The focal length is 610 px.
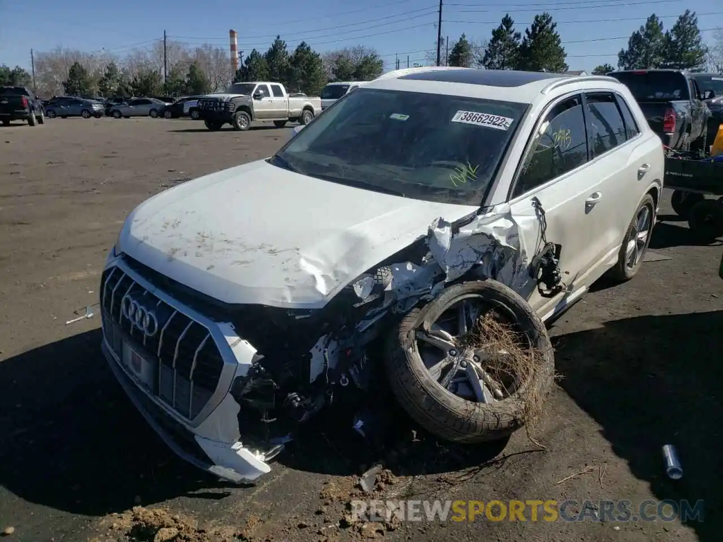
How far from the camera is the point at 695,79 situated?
1260 cm

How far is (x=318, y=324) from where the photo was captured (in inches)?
114

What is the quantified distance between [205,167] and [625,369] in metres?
10.7

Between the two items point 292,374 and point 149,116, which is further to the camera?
point 149,116

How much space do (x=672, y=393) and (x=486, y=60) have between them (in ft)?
187

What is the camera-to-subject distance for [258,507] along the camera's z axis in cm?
290

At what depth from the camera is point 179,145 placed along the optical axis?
1875 centimetres

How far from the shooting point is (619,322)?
5.11 m

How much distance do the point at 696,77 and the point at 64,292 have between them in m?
14.6

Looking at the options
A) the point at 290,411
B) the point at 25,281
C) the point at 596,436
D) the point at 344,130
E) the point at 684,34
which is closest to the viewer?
the point at 290,411

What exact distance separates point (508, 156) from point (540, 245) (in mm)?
585

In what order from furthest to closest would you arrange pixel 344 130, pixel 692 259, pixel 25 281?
1. pixel 692 259
2. pixel 25 281
3. pixel 344 130

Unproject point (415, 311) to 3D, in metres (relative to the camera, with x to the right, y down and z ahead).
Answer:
(0.29, 0.21, 3.23)

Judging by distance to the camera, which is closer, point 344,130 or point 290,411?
point 290,411

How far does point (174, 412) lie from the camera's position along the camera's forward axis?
292 centimetres

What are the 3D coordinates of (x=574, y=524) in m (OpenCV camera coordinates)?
(1.00, 1.19, 2.87)

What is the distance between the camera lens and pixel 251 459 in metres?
2.78

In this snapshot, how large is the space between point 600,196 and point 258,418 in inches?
118

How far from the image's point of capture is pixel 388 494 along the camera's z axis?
9.82ft

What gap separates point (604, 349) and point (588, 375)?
486mm

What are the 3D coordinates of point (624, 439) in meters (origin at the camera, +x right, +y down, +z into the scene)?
(1.51, 0.97, 3.51)

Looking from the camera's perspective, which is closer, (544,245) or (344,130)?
(544,245)

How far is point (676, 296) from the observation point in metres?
5.71
